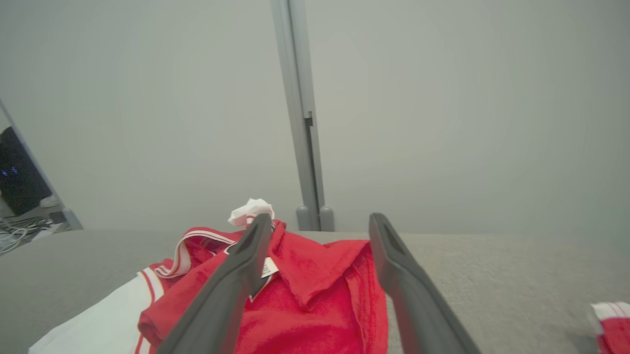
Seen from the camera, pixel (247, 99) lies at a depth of 0.605 m.
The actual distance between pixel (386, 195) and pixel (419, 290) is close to 0.578 m.
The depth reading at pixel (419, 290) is 0.068 m.
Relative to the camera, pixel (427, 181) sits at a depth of 0.588 m.
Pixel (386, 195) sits 0.624 m from the camera.
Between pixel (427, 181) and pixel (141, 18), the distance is 0.779 m.
